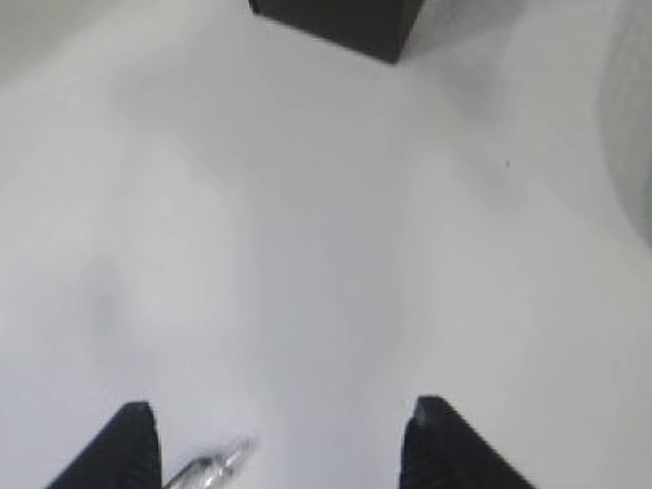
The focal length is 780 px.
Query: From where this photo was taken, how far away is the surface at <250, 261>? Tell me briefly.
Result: About 345 millimetres.
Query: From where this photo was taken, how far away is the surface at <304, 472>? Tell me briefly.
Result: About 330 millimetres.
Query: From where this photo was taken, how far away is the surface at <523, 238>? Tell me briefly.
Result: About 340 millimetres.
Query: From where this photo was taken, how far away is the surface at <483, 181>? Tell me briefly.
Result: About 345 millimetres.
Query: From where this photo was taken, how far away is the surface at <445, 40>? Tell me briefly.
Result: About 356 millimetres.
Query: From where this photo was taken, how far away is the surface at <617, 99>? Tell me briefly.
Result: About 347 millimetres.
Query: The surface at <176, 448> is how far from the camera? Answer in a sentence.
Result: It's about 334 millimetres away.
